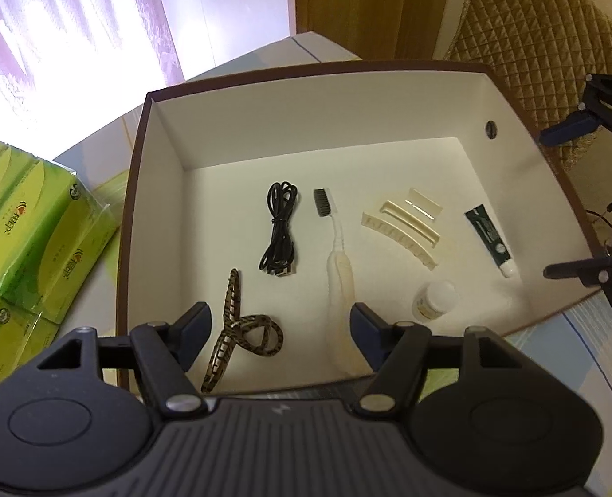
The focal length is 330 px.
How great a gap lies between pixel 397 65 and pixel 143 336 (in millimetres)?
296

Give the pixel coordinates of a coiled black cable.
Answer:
(280,230)

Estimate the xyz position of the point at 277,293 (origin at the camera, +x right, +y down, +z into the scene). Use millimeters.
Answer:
(-25, 40, 289)

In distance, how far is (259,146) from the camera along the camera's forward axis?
33.4 centimetres

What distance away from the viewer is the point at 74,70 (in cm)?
86.4

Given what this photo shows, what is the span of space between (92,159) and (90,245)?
0.159 metres

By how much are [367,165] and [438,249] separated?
12.5cm

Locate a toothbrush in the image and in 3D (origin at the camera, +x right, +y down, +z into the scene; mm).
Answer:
[339, 265], at (30, 15, 291)

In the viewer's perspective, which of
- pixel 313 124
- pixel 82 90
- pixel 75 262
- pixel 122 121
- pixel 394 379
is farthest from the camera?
pixel 82 90

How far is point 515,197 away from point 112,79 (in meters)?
1.352

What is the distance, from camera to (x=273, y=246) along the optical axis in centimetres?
28.9

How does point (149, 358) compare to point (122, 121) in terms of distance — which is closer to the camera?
point (149, 358)

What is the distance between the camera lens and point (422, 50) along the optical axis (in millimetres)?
746

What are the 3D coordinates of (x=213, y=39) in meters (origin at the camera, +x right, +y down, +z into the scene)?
(-0.250, -0.582, 0.764)

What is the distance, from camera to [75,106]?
970 millimetres

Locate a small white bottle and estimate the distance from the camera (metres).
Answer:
[435, 299], 0.242 metres

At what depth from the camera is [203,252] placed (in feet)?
1.001

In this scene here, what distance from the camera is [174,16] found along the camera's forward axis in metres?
0.874

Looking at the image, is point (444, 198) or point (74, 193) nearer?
point (74, 193)

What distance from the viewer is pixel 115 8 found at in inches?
30.95

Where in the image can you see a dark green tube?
[490,241]

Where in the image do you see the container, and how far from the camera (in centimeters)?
(164, 132), 28.0 centimeters
